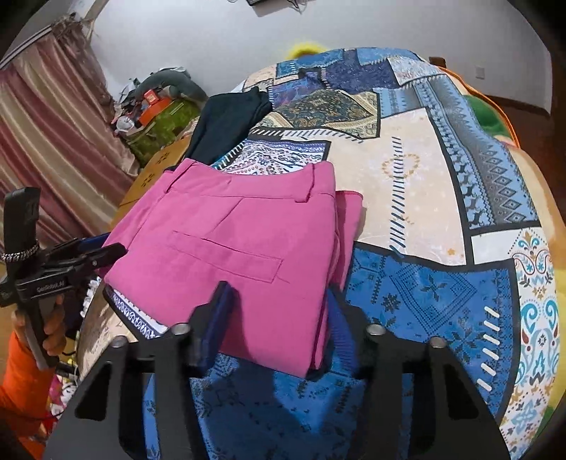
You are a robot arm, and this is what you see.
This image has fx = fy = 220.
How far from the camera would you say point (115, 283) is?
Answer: Its depth is about 156 mm.
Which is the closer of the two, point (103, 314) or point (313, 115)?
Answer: Looks like point (103, 314).
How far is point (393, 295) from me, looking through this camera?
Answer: 132 mm, roughly.
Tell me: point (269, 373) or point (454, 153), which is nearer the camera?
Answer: Going with point (269, 373).
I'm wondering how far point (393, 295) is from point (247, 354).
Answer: It comes to 102 mm.
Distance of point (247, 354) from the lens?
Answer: Estimated at 107 mm.
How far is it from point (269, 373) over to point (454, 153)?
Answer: ~280 mm
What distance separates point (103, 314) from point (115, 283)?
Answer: About 50 mm apart.
